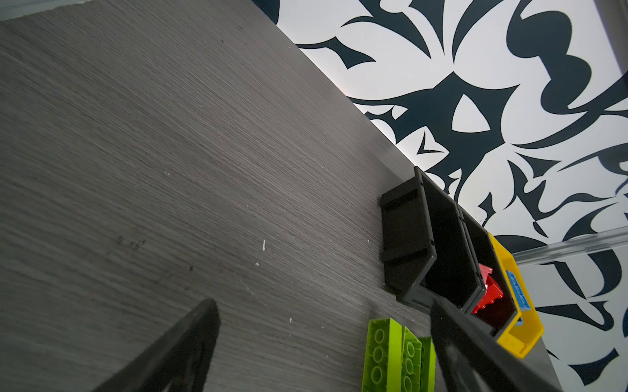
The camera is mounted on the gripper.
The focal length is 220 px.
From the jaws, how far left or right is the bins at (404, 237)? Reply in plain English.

The TCP must translate sideways to align with the bins at (404, 237), by 0.118m right.

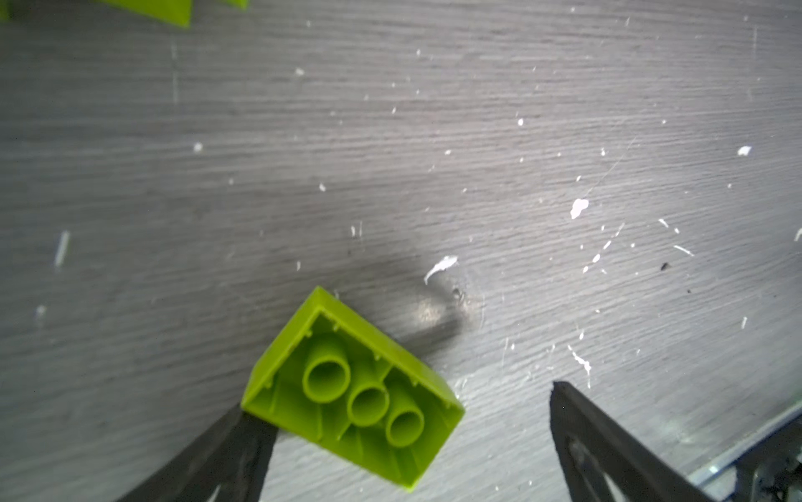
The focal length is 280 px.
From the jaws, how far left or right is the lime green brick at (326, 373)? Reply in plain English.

The TCP must translate sideways to align with the lime green brick at (326, 373), by 0.025m left.

